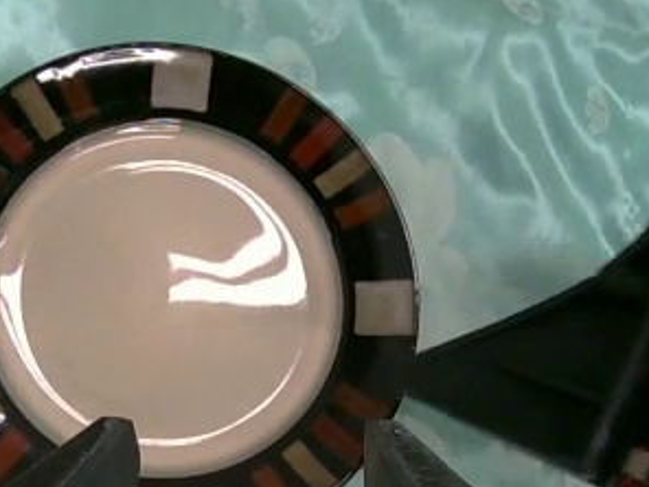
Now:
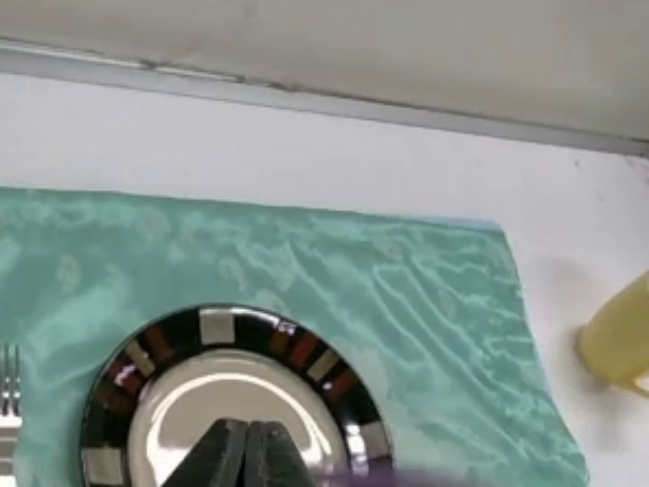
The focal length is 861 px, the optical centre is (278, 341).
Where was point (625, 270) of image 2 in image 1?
out of view
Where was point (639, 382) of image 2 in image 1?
out of view
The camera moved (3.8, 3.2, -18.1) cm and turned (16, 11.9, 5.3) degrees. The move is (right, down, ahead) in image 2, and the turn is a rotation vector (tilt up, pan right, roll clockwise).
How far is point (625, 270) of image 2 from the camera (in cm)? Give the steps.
In image 1: out of view, so can't triangulate
Depth by eye ~ 84.6 cm
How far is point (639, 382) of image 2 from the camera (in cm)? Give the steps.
In image 1: out of view, so can't triangulate
Depth by eye ~ 74.9 cm
